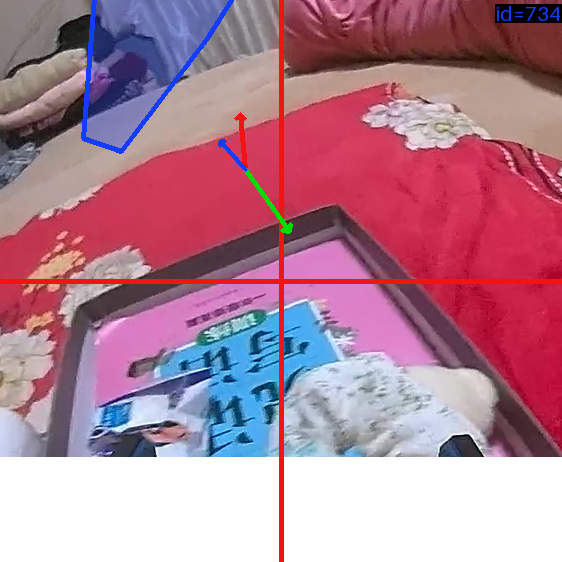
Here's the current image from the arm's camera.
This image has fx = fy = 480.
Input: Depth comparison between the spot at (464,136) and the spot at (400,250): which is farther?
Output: the spot at (464,136)
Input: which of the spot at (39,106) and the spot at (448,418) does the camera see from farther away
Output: the spot at (39,106)
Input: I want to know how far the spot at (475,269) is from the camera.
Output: about 286 mm
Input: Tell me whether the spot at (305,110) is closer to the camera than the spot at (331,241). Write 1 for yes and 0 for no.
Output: 0
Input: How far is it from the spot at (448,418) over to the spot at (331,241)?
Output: about 239 mm
